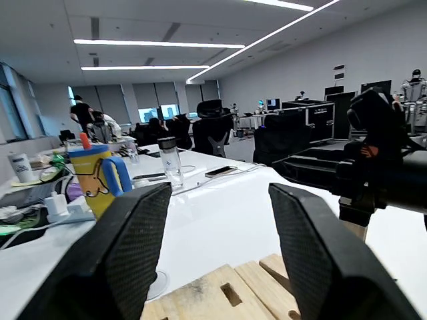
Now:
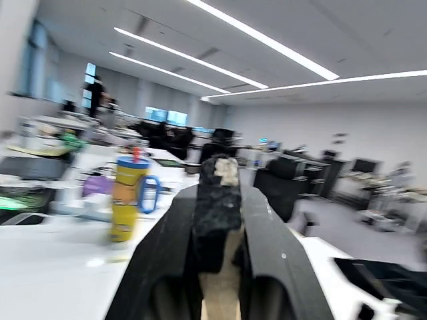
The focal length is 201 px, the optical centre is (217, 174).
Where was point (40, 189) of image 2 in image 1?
[33, 211]
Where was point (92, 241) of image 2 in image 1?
hidden
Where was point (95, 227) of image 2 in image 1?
[85, 227]
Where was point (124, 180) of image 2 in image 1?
[82, 170]
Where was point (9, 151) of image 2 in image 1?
[8, 188]
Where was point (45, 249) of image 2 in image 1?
[35, 259]
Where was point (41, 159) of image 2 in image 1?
[36, 187]
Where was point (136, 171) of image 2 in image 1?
[90, 157]
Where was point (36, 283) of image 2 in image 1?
[23, 288]
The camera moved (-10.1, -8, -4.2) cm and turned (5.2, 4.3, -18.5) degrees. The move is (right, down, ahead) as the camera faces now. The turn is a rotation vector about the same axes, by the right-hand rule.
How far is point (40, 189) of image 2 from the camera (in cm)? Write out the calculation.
Match in image 1: (33, 211)
Lens distortion: small
With the camera's turn undone = (33, 211) rotated by (-5.2, -4.3, 18.5) degrees = (-4, 165)
Disparity in x = -4 − 40 = -44 px
Pixels from centre = -4 − 217 = -221 px
Depth = (focal length × move right − pixels from centre × move ahead) / disparity = (201 × (-10.1) − (-221) × (-4.2)) / (-44) = (-2030.1 − 928.2) / (-44) = -2958.3 / (-44) = 67.2 cm
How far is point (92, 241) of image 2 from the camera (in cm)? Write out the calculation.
Match in image 1: hidden, so can't triangulate
Depth ≈ 48.9 cm
